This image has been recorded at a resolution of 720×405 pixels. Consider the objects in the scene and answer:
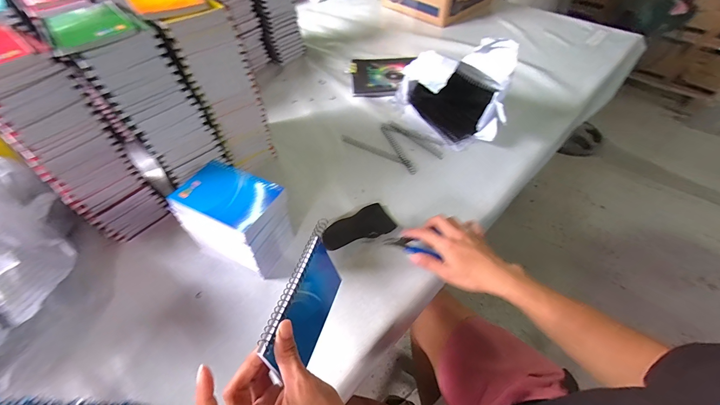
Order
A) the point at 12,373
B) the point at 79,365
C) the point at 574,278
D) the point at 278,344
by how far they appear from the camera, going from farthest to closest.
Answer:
1. the point at 574,278
2. the point at 79,365
3. the point at 12,373
4. the point at 278,344

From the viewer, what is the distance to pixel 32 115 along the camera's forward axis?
339 millimetres

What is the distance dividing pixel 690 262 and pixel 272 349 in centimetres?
179.0

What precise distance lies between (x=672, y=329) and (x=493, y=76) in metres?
1.30

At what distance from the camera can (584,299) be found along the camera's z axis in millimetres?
1266

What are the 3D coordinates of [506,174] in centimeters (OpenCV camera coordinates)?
(28.1, -5.3, 57.8)

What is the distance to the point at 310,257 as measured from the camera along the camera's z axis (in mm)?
313

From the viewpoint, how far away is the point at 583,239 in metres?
1.36

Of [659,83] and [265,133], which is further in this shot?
[659,83]

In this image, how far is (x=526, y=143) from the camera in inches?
23.85

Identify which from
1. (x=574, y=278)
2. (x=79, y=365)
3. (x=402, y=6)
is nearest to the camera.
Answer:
(x=79, y=365)

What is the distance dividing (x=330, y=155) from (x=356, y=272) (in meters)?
0.25

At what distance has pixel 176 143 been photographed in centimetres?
44.6

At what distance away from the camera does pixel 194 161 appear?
481 millimetres

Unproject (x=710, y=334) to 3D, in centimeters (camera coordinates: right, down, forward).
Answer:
(126.1, 47.6, 108.8)

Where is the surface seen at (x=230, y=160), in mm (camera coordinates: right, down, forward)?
(-231, -76, 538)

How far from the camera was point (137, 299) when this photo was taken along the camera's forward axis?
16.73 inches

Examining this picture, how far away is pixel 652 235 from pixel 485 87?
1.33 metres

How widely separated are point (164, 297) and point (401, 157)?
0.45 meters

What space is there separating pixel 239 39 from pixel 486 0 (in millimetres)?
909

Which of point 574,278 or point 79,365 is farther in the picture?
point 574,278

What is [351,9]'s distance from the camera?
3.500 ft

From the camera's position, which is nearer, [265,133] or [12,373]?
[12,373]
